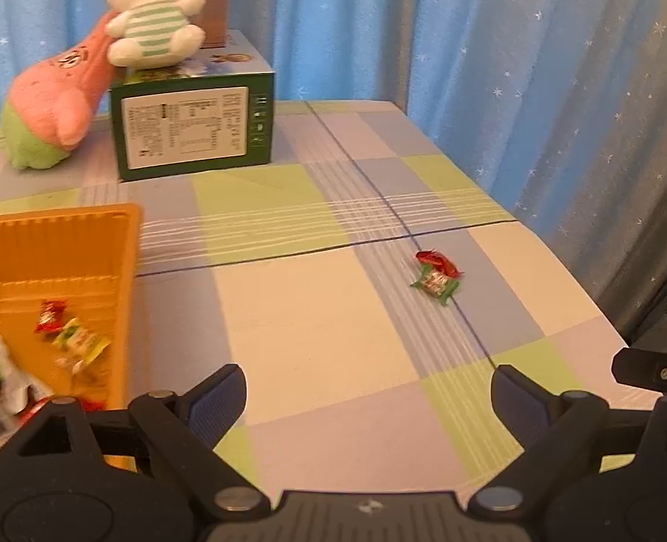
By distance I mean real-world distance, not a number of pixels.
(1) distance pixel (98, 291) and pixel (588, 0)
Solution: They're about 100.9 cm apart.
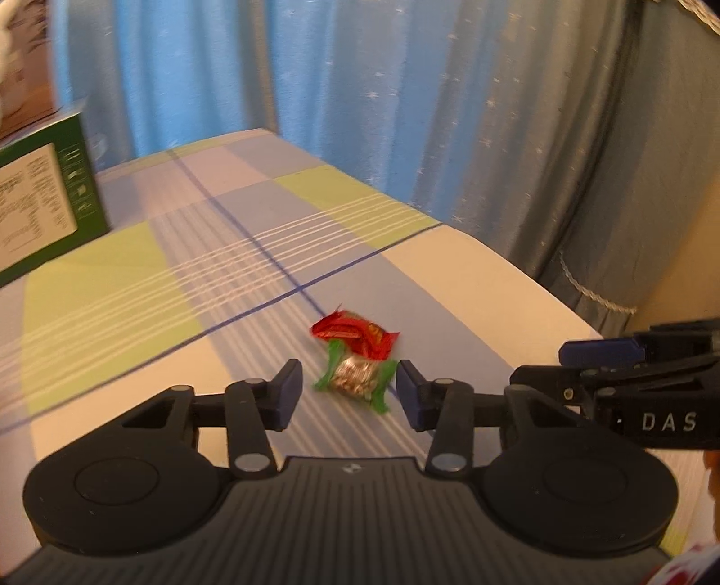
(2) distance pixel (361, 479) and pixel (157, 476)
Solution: They're about 4.0 cm apart.
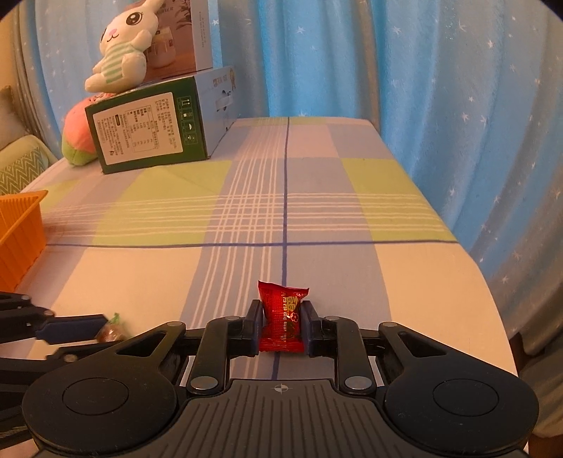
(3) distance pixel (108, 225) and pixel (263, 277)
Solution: They're about 20.6 cm apart.
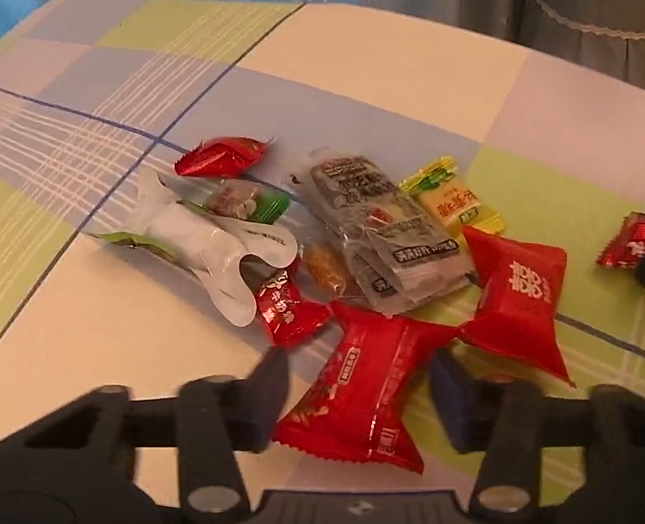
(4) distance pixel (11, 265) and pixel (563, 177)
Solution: They're about 30.9 cm apart.
